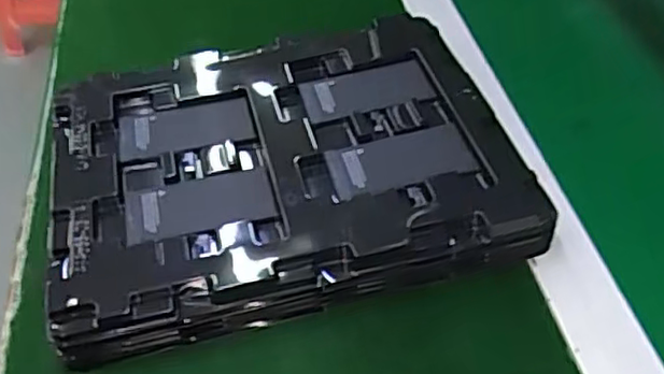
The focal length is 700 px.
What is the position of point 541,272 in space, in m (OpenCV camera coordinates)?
(0.120, 0.049, 0.400)

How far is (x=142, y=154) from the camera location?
17.86 inches

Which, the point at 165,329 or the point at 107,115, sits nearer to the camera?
the point at 165,329

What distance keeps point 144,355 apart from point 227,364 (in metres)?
0.045

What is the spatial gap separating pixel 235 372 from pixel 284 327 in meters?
0.037

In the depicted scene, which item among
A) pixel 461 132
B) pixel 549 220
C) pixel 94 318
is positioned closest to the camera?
pixel 94 318

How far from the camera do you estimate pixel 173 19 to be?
2.389 ft

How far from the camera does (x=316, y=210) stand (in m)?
0.400

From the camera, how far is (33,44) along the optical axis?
72.87 inches

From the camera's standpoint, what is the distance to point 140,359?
375mm

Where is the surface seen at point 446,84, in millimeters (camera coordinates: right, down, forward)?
(77, -69, 473)

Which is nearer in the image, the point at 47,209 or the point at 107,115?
the point at 47,209

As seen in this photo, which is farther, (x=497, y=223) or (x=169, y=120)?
(x=169, y=120)

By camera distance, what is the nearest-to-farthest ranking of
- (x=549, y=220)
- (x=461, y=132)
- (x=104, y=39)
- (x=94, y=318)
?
(x=94, y=318) → (x=549, y=220) → (x=461, y=132) → (x=104, y=39)

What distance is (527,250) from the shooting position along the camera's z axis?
399mm

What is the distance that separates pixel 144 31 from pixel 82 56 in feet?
0.281

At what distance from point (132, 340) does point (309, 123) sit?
175 mm

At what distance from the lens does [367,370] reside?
0.365m

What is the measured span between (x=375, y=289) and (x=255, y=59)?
210mm

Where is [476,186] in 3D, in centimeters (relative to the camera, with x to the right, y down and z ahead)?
(8.5, 0.0, 41.3)

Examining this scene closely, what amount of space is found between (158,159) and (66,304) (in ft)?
0.409

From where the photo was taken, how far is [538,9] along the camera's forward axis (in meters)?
0.886

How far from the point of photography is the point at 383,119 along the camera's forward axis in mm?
463
